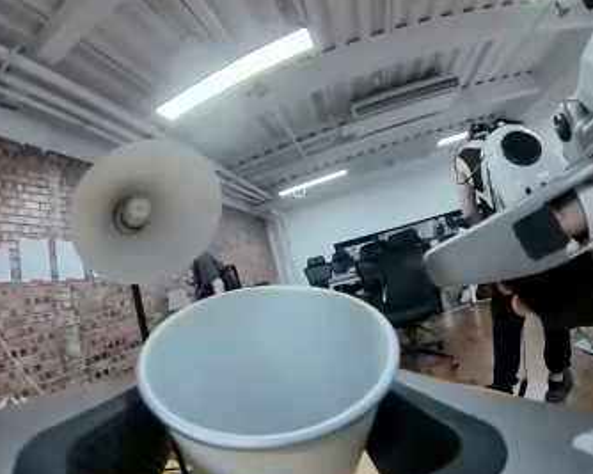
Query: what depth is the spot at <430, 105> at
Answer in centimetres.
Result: 305 cm
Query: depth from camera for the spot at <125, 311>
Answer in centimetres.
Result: 184 cm
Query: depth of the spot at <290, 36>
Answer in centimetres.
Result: 135 cm
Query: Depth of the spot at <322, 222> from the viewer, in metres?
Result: 5.13 m
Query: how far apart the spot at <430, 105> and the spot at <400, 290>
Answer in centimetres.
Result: 235 cm
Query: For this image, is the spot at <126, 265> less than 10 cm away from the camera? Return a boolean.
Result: false
